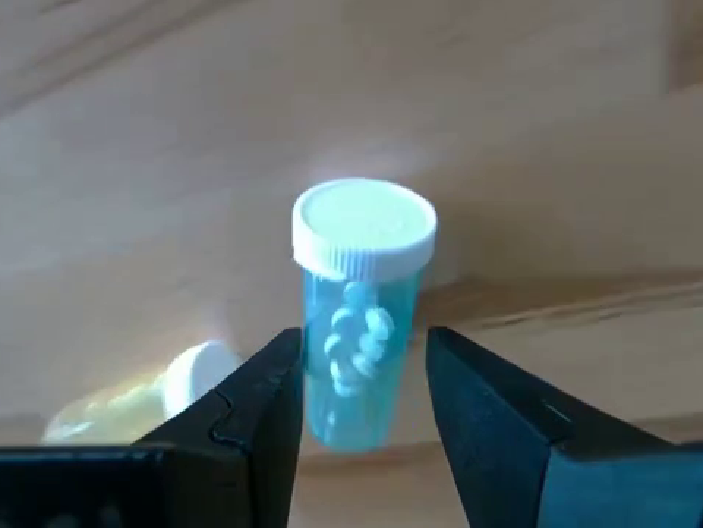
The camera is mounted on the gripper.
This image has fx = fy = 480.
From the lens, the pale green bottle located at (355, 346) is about 9.9 centimetres away.
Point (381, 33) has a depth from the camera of 8.3 centimetres.
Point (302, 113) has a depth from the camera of 9.2 centimetres.
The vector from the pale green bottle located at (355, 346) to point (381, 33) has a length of 6.0 centimetres.
